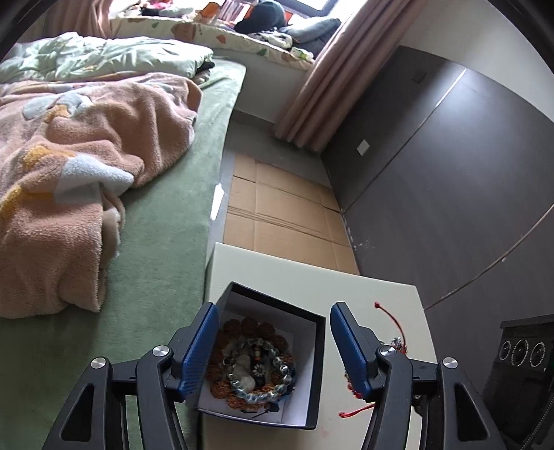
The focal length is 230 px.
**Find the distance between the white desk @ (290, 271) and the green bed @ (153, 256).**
17.9 centimeters

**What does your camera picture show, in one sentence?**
It shows my gripper above an open box of beaded items on a pale table, next to a bed with a green sheet and a fuzzy blanket.

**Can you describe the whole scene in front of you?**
My gripper's two dark jaws are over a pale tabletop, where an open black box with a light interior holds beaded bracelets or similar jewellery, and a red cord lies near the right jaw. To the left is a bed with a green sheet and a fuzzy pinkish-brown patterned blanket. Behind are flattened-looking brown cardboard on the floor, a pinkish curtain, a dark panelled piece of furniture and a cluttered ledge.

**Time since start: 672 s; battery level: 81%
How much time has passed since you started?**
672 s

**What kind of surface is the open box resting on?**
It is resting on a pale, whitish tabletop beside a bed.

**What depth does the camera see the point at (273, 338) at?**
20.3 centimeters

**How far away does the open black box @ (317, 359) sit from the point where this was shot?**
18.2 centimeters

